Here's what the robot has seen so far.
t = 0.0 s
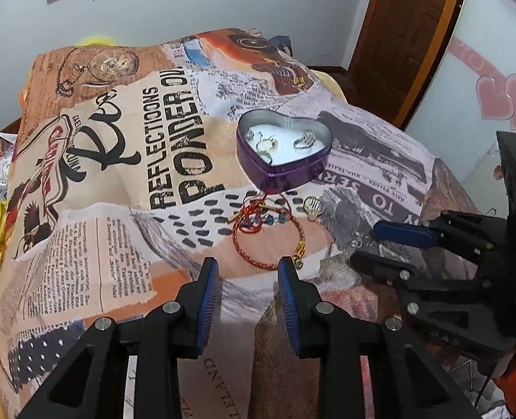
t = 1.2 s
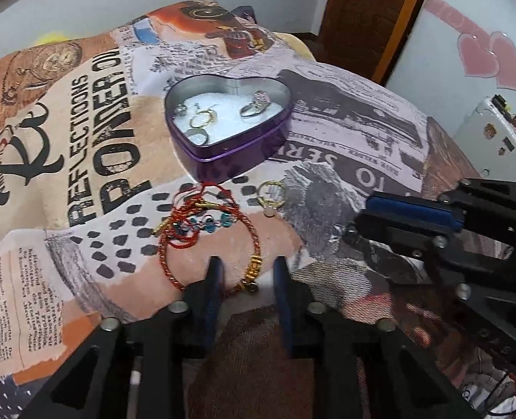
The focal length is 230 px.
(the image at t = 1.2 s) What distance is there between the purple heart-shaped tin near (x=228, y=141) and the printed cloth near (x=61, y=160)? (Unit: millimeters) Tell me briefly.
Close to 163 mm.
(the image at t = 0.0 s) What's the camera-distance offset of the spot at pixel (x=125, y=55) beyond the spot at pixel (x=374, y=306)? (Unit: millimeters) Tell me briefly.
By about 258 mm.
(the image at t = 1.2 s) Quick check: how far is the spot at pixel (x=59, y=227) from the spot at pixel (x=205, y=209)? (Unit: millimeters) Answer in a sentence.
I'd say 110 mm.
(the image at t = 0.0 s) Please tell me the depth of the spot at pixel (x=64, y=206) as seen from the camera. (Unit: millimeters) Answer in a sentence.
It's roughly 153 mm from the lens.
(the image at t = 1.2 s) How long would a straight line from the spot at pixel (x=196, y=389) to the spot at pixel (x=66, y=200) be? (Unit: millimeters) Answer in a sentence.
They're about 157 mm apart.
